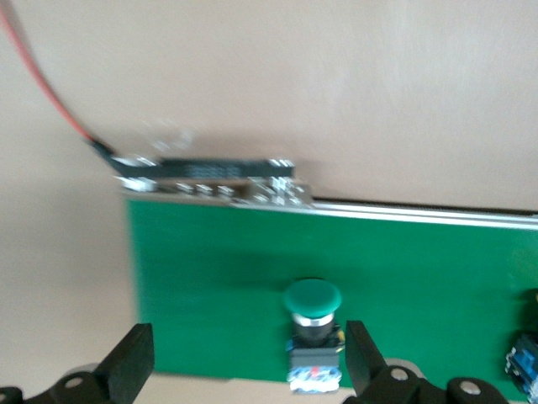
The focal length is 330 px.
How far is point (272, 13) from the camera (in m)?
0.25
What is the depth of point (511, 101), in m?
0.26
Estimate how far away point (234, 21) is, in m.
0.25
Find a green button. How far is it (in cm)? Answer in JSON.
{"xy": [311, 298], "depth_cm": 23.4}
